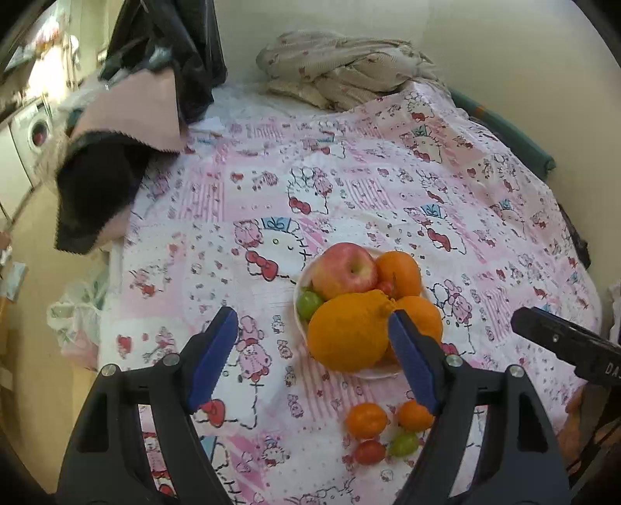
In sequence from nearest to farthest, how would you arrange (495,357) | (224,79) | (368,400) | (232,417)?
(232,417), (368,400), (495,357), (224,79)

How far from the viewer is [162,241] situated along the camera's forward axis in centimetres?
32.4

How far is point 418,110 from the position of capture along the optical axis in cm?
63.2

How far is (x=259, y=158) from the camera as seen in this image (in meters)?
0.506

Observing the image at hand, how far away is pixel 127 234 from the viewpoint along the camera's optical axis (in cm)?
30.7

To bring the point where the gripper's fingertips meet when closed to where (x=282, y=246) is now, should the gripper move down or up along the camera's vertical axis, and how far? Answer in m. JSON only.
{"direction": "up", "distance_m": 0.038}

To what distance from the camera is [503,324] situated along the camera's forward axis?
1.016ft

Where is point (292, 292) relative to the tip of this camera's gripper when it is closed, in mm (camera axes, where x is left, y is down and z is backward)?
(26, 24, -192)

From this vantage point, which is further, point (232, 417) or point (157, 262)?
point (157, 262)

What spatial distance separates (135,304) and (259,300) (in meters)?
0.181

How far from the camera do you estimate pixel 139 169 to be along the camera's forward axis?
13.60 inches

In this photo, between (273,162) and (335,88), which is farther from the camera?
(335,88)

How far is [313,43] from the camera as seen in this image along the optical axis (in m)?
0.748

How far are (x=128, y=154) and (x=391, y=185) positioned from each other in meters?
0.534

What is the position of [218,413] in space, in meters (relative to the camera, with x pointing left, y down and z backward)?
(0.097, 0.172, -0.191)

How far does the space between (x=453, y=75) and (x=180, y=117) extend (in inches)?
59.61

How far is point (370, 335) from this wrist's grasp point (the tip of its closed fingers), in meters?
0.105

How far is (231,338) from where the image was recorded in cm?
10.6

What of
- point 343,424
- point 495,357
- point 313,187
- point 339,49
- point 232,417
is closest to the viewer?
point 232,417

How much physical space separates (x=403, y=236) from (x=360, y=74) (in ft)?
2.210

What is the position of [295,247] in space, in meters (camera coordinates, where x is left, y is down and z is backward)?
(0.026, -0.003, -0.371)

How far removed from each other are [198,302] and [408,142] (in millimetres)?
725

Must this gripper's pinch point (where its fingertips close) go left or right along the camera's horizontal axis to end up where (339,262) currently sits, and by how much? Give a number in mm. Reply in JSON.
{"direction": "right", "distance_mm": 33}

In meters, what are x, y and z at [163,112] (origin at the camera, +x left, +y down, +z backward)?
(0.307, -0.282, -0.365)

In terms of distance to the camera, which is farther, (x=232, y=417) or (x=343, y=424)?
(x=343, y=424)

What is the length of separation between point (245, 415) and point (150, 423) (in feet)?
0.368

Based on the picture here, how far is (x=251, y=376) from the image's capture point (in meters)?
0.232
